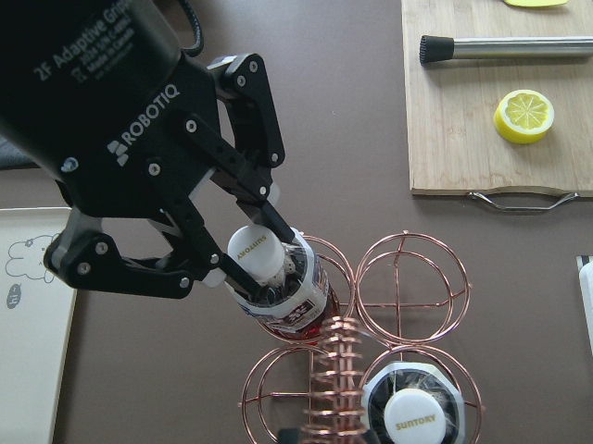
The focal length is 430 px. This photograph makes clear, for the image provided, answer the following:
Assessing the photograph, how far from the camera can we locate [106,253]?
0.611 feet

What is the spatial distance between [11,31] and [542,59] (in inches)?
22.37

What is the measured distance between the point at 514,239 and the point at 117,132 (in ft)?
1.391

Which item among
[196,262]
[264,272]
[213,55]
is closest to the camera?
[196,262]

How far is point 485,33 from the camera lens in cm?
54.8

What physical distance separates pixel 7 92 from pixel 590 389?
0.500 meters

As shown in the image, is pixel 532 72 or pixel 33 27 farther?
pixel 532 72

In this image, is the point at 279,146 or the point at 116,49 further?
the point at 279,146

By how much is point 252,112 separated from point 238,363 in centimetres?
29.5

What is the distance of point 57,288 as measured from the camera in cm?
48.6

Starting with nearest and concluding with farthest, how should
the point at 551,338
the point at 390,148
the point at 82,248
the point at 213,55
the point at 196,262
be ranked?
the point at 82,248 → the point at 196,262 → the point at 551,338 → the point at 390,148 → the point at 213,55

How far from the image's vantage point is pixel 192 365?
445mm

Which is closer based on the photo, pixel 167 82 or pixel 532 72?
pixel 167 82

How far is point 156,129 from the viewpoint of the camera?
0.183 metres

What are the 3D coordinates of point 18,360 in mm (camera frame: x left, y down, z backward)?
(300, 147, -461)

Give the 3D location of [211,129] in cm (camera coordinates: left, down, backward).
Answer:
(4.0, -4.5, -20.2)

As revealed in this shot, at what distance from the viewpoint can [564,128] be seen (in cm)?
49.0

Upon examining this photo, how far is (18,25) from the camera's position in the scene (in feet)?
0.451

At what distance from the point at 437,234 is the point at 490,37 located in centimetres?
25.1

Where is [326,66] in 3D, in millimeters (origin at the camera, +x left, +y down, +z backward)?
(-39, -207, -562)

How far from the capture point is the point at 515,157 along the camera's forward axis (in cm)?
48.1

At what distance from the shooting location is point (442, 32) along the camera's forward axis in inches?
21.78

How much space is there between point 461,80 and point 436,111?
5.4 centimetres
